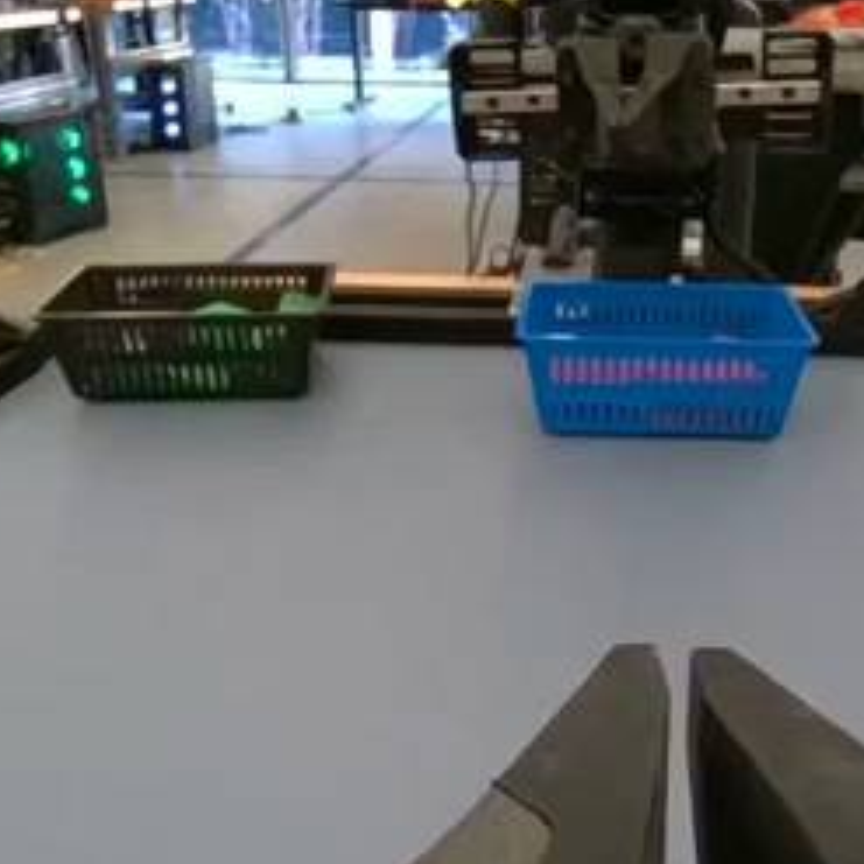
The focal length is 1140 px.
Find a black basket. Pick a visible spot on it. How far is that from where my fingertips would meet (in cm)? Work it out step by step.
Where the fingertips would meet: pixel (674, 713), depth: about 11.0 cm
Black basket: pixel (183, 330), depth: about 61.3 cm
Forward = object depth - fingertip depth = 61.3 - 11.0 = 50.3 cm
Right of the fingertips: about -21.9 cm
Down from the fingertips: about -11.9 cm
Straight-line distance = sqrt(forward^2 + right^2 + down^2) = sqrt(50.3^2 + (-21.9)^2 + (-11.9)^2) = 56.1 cm
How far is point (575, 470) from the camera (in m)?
0.558
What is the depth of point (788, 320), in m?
0.618
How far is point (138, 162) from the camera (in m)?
5.448
